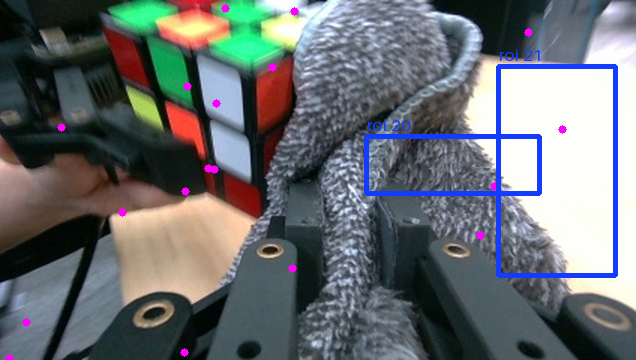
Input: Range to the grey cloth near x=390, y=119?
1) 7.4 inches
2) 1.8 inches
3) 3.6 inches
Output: 3)
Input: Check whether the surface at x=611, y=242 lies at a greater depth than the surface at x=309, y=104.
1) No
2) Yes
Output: 2)
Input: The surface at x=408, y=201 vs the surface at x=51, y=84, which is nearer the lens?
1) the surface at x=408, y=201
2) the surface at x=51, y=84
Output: 1)
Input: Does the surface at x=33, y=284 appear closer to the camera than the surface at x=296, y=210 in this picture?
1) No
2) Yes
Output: 1)
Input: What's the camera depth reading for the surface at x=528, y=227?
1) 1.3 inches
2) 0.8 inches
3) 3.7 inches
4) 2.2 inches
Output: 3)
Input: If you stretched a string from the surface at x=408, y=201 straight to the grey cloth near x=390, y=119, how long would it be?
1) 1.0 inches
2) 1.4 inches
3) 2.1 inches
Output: 1)
